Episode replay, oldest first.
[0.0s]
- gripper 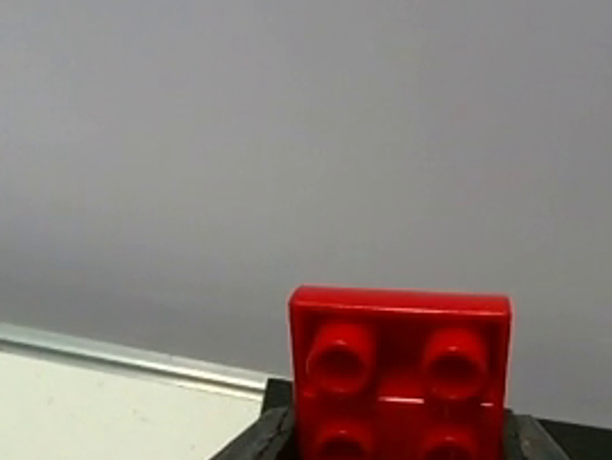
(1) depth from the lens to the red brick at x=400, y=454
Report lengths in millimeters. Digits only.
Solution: 130
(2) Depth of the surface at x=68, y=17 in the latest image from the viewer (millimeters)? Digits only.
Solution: 371
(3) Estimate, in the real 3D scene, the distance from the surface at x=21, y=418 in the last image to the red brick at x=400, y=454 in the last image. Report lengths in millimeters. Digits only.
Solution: 267
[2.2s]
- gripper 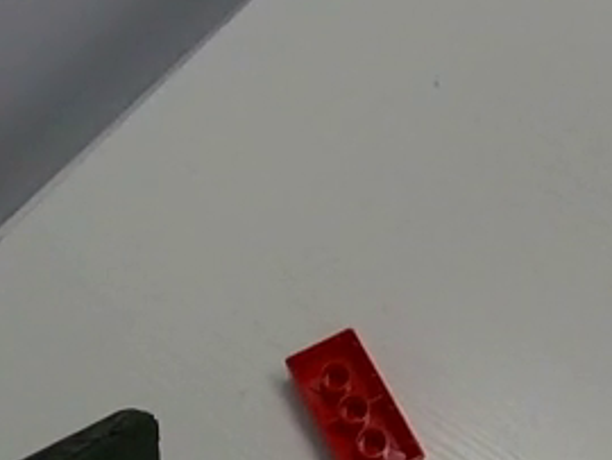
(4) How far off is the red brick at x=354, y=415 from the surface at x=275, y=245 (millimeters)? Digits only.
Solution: 97
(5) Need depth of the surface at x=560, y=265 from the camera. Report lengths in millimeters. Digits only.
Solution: 409
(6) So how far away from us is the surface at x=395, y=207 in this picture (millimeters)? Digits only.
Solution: 429
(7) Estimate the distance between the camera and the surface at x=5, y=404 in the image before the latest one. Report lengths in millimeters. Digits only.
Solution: 367
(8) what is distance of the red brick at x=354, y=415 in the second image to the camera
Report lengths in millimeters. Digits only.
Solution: 363
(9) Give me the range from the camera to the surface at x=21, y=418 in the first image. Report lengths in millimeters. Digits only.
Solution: 362
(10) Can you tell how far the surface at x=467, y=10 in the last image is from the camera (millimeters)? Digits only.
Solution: 486
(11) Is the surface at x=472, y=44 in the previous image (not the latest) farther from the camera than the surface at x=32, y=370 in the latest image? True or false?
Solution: False
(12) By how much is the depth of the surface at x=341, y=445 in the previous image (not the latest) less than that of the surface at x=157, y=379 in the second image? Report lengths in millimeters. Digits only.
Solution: 264
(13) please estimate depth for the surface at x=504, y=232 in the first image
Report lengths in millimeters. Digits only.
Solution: 386
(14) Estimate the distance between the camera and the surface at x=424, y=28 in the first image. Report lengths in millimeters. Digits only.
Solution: 347
